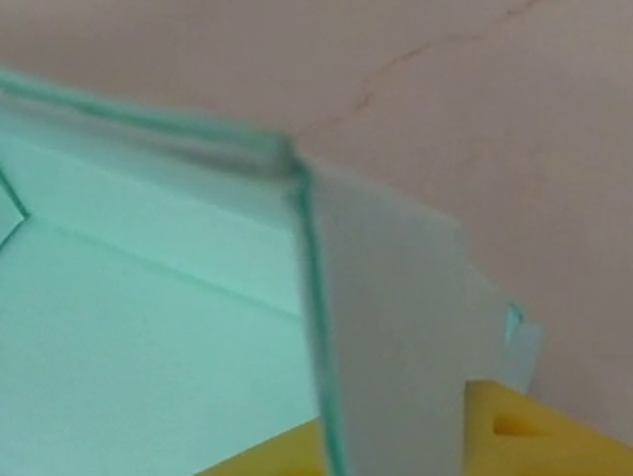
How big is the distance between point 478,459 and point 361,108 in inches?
6.42

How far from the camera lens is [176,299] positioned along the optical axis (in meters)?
0.220

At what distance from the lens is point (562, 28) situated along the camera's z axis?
21.9 cm

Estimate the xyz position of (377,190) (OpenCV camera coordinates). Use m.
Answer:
(0.017, -0.013, 0.218)

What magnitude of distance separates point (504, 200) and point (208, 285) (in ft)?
0.272

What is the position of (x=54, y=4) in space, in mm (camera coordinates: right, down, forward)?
(-86, -77, 266)

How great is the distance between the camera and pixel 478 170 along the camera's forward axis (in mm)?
212

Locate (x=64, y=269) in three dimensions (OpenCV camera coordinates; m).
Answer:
(-0.068, 0.008, 0.230)

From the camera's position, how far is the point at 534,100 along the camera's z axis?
21.4 cm

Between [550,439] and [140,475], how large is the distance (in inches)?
5.87

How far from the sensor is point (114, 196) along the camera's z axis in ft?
0.665

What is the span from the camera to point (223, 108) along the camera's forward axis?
23.8cm

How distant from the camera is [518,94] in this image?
0.216 metres

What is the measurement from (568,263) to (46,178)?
136mm

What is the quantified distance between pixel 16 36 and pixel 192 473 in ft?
0.501

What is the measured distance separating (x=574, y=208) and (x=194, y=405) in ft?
0.361

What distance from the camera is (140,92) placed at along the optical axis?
247 millimetres

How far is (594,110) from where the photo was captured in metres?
0.209
